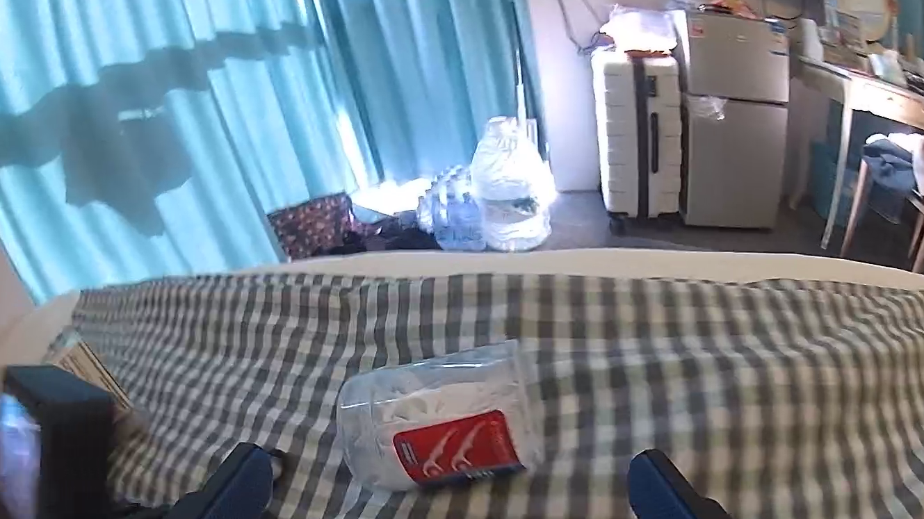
1. To put the red label at column 473, row 446 at the small fridge at column 735, row 85, which way in the frame must it move? Pick up or down.
[1] up [2] down
[1]
2. When the red label at column 473, row 446 is moved over to the small fridge at column 735, row 85, does it end up farther from the camera or closer to it?
[1] closer [2] farther
[2]
3. Compared with the red label at column 473, row 446, is the small fridge at column 735, row 85 on the right or the left in the picture?
[1] right [2] left
[1]
